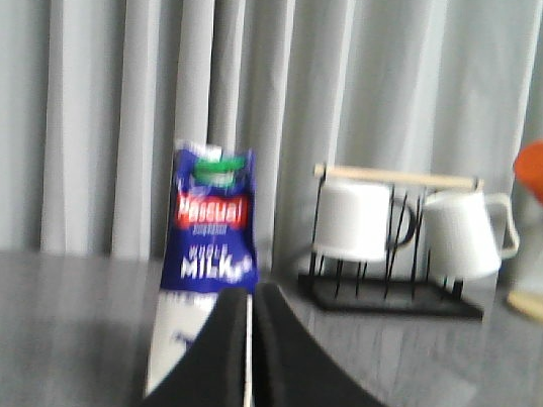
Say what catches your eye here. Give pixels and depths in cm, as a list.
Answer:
- carton [212,243]: 32.9 cm

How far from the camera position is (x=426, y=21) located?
76.1 centimetres

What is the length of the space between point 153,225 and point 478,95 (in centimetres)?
56.5

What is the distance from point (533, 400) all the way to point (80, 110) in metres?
0.67

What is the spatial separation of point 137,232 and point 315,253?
279 millimetres

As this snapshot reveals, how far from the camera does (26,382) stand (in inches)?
15.62

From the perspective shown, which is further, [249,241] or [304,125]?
[304,125]

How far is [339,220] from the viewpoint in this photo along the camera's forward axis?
619 mm

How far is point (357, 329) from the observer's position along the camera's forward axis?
0.60 m

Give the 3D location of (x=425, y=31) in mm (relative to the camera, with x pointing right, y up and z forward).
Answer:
(234, 262, 764)

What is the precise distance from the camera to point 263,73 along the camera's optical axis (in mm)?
785

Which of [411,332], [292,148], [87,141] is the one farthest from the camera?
[292,148]

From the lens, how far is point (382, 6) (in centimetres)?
78.1

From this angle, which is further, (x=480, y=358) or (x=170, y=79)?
(x=170, y=79)

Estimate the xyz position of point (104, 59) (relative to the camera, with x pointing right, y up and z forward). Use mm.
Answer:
(-251, 218, 741)

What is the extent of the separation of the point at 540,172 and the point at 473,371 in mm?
329

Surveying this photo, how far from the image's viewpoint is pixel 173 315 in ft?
1.07

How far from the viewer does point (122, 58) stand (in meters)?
0.74
